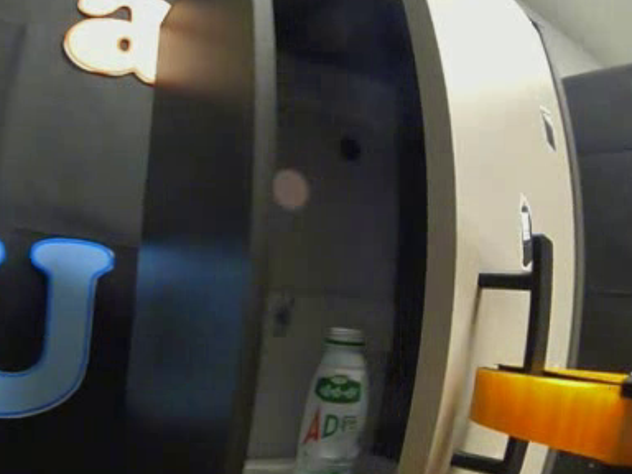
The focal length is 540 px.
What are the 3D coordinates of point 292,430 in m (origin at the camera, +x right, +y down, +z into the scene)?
(-0.019, 0.296, 0.683)

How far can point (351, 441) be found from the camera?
52.0 centimetres

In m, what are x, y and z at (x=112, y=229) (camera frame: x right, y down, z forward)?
(-0.310, -0.016, 0.768)

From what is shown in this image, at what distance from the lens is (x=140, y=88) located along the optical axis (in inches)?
33.47

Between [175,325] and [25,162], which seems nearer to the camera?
[175,325]

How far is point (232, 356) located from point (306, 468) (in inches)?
10.62

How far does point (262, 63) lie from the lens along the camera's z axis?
35.9 cm

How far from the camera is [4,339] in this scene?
637 millimetres

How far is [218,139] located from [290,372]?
40.8 centimetres

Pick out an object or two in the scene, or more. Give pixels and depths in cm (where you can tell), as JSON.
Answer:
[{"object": "bottle", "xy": [333, 417], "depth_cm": 51.7}, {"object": "cabinet door", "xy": [474, 249]}]

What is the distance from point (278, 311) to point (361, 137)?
0.320m

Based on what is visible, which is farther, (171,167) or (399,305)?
(399,305)

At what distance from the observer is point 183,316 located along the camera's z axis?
1.395 ft

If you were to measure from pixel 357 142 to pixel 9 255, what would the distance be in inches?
21.70

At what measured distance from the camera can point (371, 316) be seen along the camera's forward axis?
0.760m

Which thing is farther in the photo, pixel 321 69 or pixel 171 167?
pixel 321 69

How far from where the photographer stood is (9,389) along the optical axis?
0.628m

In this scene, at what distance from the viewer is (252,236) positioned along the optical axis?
1.088 ft
